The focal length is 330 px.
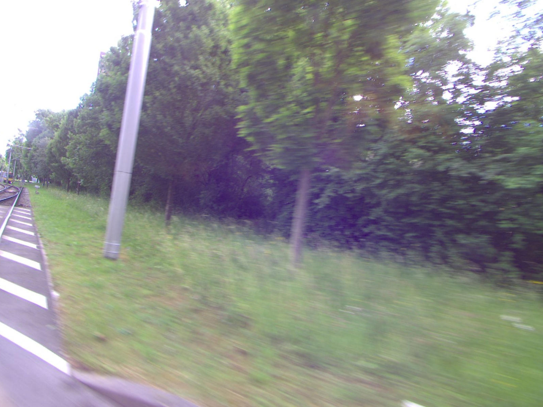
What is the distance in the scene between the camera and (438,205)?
914cm

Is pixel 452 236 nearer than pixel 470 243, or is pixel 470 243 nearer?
pixel 470 243

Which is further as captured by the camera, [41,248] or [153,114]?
[153,114]

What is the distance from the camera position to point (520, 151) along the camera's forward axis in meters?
7.93

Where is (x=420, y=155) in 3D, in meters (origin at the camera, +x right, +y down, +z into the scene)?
(4.04, -1.24, 8.99)

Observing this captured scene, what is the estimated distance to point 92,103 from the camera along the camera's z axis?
22131mm

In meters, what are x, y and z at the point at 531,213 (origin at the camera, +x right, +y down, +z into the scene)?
(6.34, 0.24, 8.02)

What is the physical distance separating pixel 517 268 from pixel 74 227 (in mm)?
13988

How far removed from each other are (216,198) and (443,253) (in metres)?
15.0

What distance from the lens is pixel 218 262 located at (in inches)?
269

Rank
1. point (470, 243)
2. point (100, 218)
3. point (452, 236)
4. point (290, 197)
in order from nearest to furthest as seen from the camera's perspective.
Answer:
1. point (470, 243)
2. point (452, 236)
3. point (290, 197)
4. point (100, 218)

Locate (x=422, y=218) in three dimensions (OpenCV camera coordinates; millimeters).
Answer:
(4419, 428, 9711)

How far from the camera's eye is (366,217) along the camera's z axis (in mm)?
11688

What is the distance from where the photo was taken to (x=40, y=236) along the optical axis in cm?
970

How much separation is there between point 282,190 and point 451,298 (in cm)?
924

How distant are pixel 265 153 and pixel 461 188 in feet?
18.3

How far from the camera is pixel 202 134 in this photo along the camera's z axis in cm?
1270

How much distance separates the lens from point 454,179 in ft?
30.6

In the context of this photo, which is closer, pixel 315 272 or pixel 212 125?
pixel 315 272

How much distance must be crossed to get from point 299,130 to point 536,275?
24.6ft

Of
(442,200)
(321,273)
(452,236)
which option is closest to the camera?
(321,273)

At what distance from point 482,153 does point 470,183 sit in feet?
4.22

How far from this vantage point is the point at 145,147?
12.7 m
